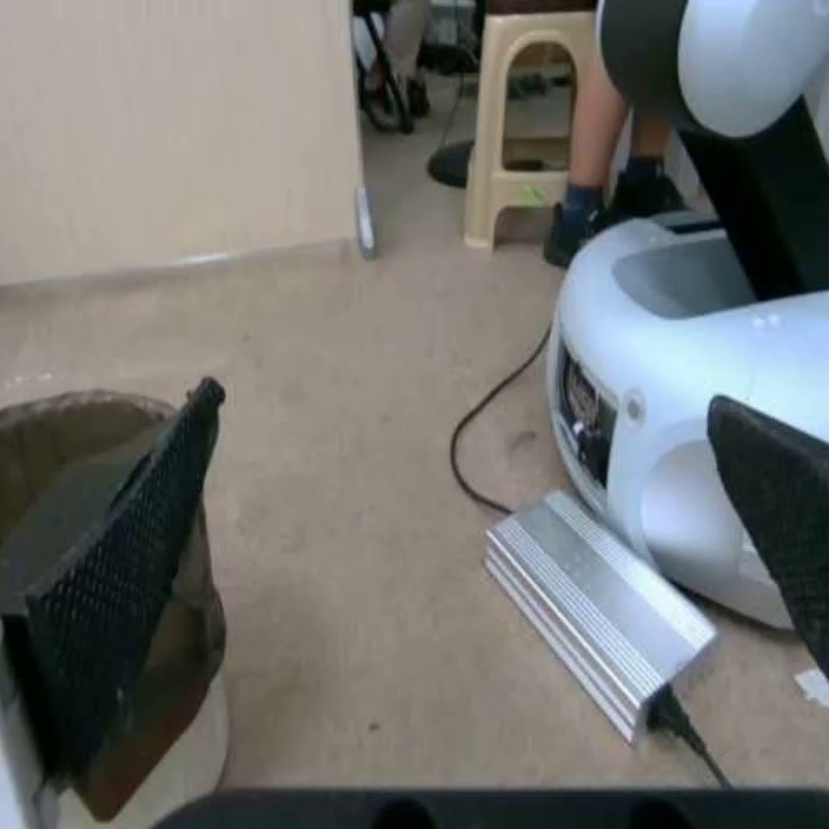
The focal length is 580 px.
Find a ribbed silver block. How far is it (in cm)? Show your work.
Position in the image: (608, 614)
Opposite edges: (550, 645), (646, 563)
Size in the image = sqrt((646 - 550)**2 + (645 - 563)**2) = 126 px
True size ~ 13.3 cm
Depth = focal length * true size / size in the image = 580 * 13.3 / 126 = 61.2 cm
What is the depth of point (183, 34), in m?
1.324
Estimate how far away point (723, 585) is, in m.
0.624
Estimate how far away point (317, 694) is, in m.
0.607
